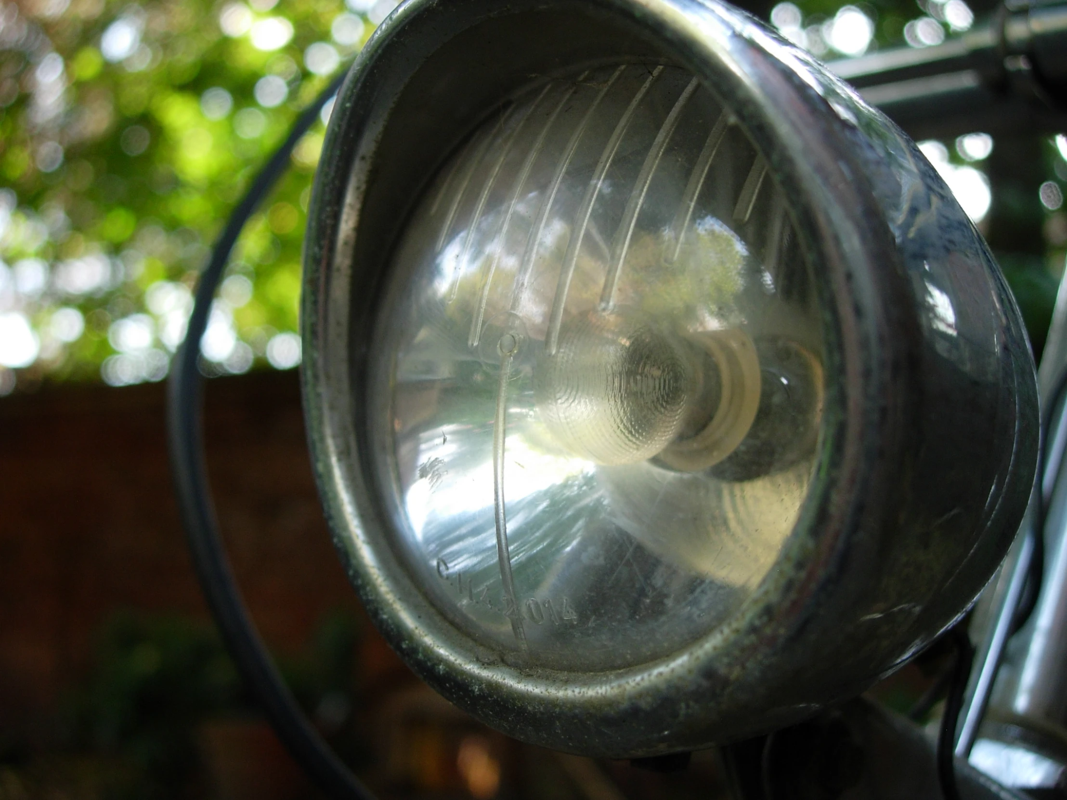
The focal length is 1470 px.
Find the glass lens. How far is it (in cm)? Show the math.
Pixel: (599, 371)
Edge pixels: (569, 665), (629, 64)
Span in pixels = √((629 - 569)² + (665 - 64)²) = 604 px
Physical span ≈ 6.8 cm
Distance = focal length · physical span / span in pixels = 1470 · 6.8 / 604 = 16.5 cm
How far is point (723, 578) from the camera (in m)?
0.15
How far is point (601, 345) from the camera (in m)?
0.17
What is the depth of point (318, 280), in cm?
18.4
